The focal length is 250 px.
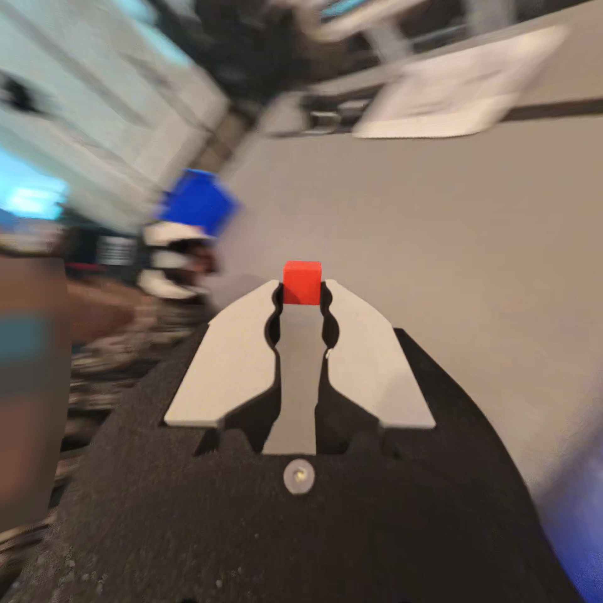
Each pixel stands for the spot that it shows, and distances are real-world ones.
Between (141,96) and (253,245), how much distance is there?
4.729 metres

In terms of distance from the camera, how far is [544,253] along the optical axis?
0.244 meters

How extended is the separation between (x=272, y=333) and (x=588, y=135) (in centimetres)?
39.2

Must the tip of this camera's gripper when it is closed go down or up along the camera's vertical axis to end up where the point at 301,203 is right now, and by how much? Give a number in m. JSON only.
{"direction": "up", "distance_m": 0.192}

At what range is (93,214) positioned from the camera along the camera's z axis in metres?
3.962

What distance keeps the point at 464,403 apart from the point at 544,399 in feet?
0.701

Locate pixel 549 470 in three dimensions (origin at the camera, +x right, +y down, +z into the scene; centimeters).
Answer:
(18.7, 12.8, 19.1)

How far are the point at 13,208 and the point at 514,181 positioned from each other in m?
5.333

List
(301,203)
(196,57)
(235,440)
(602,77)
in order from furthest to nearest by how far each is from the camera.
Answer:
(196,57) → (301,203) → (602,77) → (235,440)

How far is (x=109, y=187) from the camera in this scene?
3.934 m

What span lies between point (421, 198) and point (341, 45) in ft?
10.950

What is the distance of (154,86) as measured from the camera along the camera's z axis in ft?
12.041

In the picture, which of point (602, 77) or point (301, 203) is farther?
point (301, 203)

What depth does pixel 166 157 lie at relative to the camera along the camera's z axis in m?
4.150

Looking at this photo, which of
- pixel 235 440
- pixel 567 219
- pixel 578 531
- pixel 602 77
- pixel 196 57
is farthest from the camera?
pixel 196 57

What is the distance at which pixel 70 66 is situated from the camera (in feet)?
10.455

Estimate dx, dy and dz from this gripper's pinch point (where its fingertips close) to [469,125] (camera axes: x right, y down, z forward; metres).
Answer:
(0.232, -0.233, 0.204)

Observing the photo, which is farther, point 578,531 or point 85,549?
point 578,531

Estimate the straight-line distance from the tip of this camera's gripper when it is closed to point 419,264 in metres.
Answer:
0.229

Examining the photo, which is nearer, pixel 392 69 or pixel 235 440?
pixel 235 440

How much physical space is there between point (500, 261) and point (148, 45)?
17.126 ft

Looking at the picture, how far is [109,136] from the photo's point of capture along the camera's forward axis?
366.7 centimetres

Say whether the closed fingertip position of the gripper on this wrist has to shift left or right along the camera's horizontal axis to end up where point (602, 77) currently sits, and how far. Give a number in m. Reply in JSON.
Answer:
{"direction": "right", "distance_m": 0.326}

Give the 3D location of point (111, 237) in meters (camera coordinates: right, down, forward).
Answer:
(-0.260, -0.087, 0.346)

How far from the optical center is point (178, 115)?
3.959 metres

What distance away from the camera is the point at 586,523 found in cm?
17.2

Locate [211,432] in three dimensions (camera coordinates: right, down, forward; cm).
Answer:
(-2.2, 3.2, 6.1)
